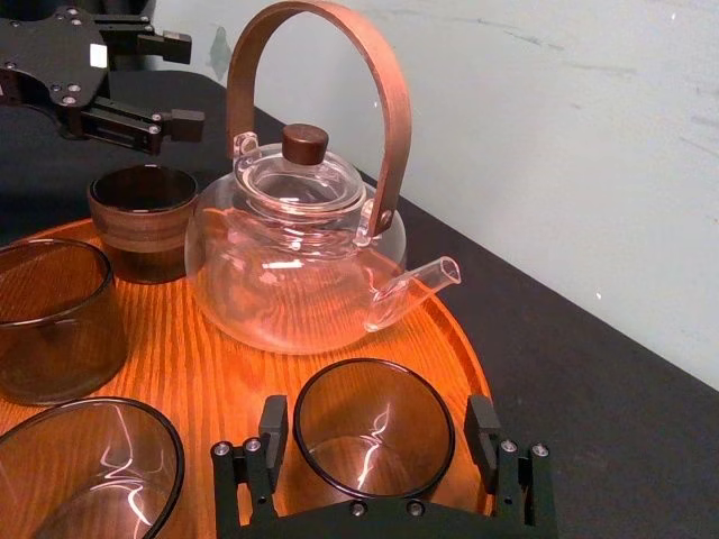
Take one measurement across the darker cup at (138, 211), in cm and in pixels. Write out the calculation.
Actual span: about 8.3 cm
Edges: (127, 280), (147, 165)
Apparent span = sqrt((147 - 127)^2 + (280 - 165)^2) = 117 px
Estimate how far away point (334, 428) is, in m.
0.212
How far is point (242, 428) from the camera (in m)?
0.229
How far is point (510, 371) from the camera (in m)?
0.298
